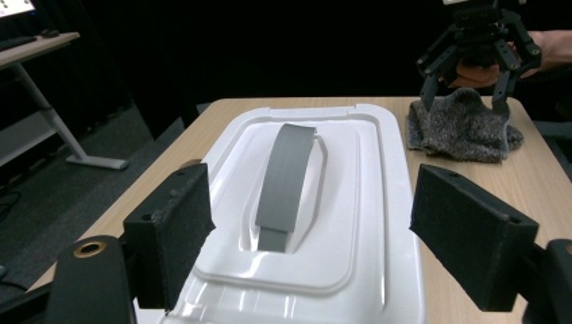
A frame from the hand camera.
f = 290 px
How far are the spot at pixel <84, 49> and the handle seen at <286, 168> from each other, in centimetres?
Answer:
255.5
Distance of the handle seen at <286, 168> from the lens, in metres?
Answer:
0.184
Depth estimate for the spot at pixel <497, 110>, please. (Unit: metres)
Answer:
0.301
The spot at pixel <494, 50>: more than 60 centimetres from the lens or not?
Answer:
no
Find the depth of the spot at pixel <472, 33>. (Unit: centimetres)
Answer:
34.0
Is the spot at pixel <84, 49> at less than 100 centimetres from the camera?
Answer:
no
